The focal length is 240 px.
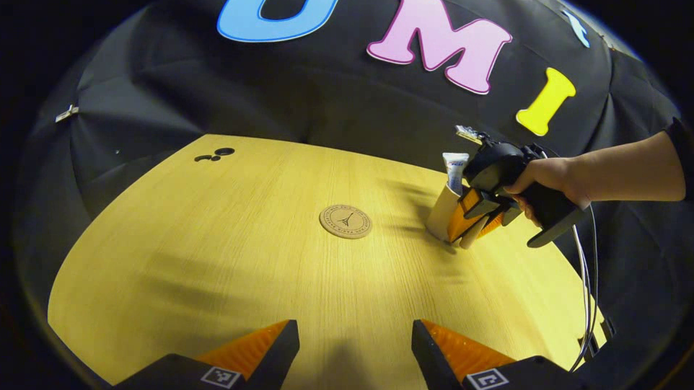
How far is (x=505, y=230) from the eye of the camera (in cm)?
47.8

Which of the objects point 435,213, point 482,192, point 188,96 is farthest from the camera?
point 188,96

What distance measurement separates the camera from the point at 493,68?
442 millimetres

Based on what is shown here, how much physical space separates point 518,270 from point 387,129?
0.512 metres

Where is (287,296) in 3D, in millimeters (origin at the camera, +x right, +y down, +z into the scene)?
(-69, 127, 229)

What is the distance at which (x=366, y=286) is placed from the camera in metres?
0.266

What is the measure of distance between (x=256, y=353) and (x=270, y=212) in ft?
0.949

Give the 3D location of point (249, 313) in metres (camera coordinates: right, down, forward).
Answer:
(-0.105, 0.137, 0.196)

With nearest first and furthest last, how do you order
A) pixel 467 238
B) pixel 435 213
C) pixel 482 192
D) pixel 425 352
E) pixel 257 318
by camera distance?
pixel 425 352
pixel 257 318
pixel 482 192
pixel 467 238
pixel 435 213

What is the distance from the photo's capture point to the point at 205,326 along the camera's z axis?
0.166 m

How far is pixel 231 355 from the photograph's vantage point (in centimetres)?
8.0

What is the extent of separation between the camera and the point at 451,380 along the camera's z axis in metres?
0.061

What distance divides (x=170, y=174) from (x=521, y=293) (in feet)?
2.451

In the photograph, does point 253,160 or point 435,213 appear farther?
point 253,160

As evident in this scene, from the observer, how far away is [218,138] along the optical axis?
1.944 feet

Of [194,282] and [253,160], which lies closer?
[194,282]

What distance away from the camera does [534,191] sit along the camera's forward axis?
21.9cm

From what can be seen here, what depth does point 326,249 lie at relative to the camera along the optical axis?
0.312m

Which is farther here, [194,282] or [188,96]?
[188,96]

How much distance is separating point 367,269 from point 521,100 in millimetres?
693

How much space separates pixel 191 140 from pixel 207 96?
162mm

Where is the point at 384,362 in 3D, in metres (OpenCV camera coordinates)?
(0.037, 0.190, 0.173)

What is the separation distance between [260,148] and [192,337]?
0.525m
